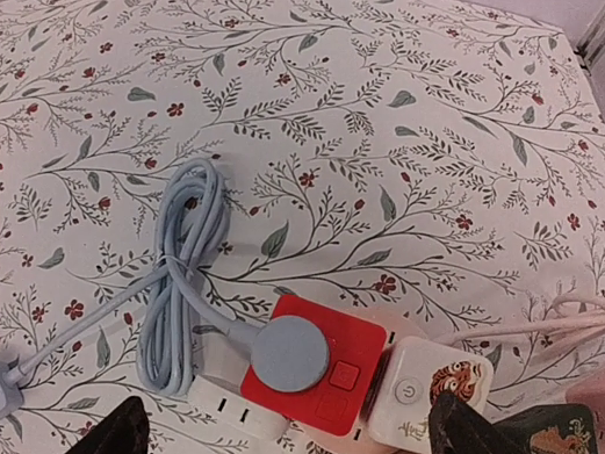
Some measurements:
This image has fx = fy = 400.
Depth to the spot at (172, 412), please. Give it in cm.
Roughly 25.1 centimetres
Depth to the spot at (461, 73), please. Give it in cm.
Roughly 38.6 centimetres
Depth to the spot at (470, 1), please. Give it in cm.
Roughly 44.3 centimetres
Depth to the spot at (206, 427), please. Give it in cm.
Roughly 24.9 centimetres
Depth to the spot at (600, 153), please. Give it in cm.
Roughly 36.2 centimetres
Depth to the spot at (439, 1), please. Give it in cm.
Roughly 43.8 centimetres
